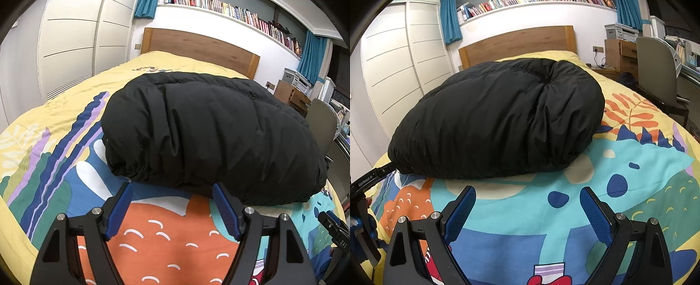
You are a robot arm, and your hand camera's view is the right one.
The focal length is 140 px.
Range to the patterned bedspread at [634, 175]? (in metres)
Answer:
Its depth is about 0.161 m.
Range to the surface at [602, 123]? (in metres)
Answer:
Its depth is about 0.280 m.
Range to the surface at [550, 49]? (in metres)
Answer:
Its depth is about 1.381 m.
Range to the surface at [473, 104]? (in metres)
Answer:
Its depth is about 0.170 m.
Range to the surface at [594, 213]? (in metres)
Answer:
Its depth is about 0.082 m.
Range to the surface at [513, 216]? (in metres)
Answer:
Its depth is about 0.166 m.
